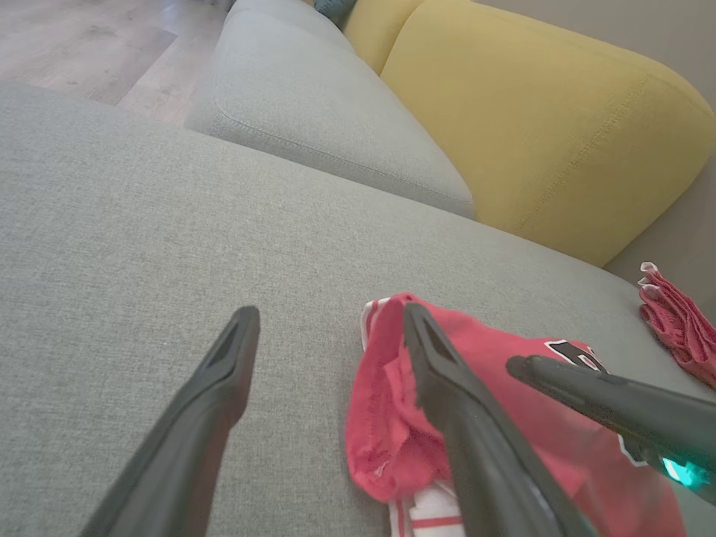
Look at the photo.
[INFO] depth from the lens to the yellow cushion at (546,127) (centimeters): 72
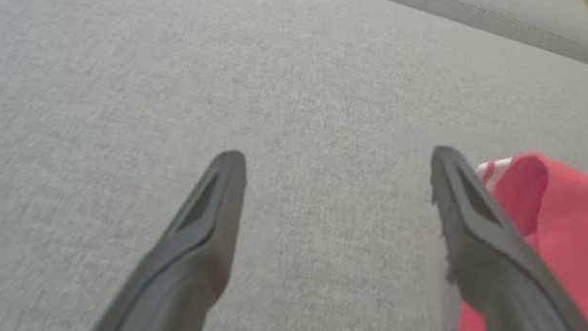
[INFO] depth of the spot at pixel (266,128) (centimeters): 24
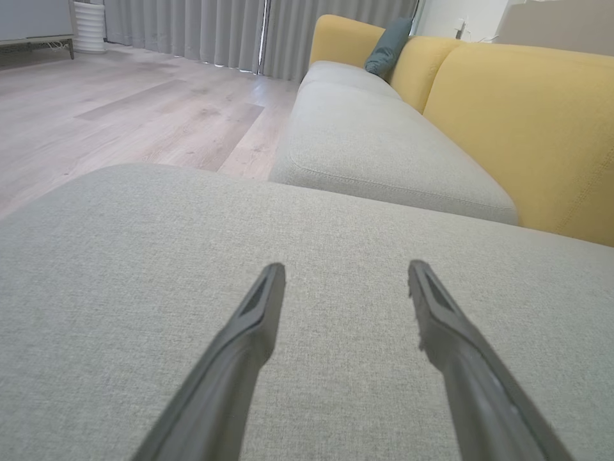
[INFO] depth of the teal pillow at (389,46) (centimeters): 220
